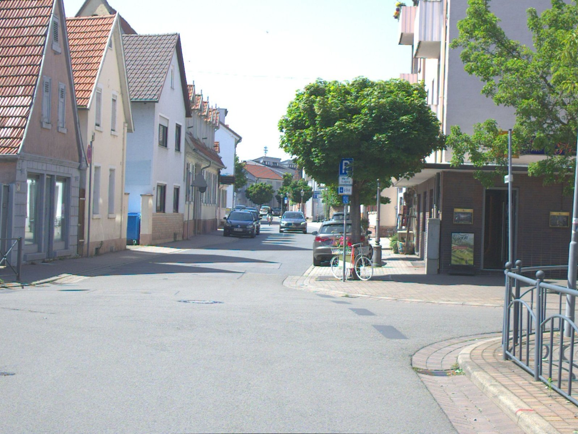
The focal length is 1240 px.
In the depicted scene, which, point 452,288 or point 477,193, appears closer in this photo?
point 452,288

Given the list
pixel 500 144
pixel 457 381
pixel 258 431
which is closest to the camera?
pixel 258 431

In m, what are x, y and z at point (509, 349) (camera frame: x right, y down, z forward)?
(2.65, 1.57, 14.87)

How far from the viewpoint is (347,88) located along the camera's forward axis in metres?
30.5

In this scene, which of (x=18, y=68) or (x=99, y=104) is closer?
(x=18, y=68)

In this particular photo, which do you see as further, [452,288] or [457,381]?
[452,288]

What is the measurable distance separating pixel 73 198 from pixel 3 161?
5548 millimetres

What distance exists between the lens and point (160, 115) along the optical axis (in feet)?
165

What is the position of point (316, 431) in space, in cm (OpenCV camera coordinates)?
(20, 154, 897)

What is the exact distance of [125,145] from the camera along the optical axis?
1666 inches

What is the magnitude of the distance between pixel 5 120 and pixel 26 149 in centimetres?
144

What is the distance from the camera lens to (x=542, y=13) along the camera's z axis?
27.9 meters

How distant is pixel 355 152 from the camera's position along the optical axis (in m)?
30.1

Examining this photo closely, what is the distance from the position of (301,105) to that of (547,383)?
69.3 feet

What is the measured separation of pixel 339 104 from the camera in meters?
29.9

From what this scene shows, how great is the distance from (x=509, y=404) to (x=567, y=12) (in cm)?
1756

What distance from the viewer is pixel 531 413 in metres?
9.58

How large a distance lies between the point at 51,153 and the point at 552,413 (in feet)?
80.8

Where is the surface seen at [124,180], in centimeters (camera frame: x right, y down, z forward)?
(-566, -125, 4259)

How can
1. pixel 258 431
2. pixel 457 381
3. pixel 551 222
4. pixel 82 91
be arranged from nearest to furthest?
1. pixel 258 431
2. pixel 457 381
3. pixel 551 222
4. pixel 82 91

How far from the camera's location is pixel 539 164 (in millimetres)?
27221

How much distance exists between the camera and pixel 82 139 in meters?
36.1

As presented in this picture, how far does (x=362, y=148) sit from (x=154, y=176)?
21752 mm
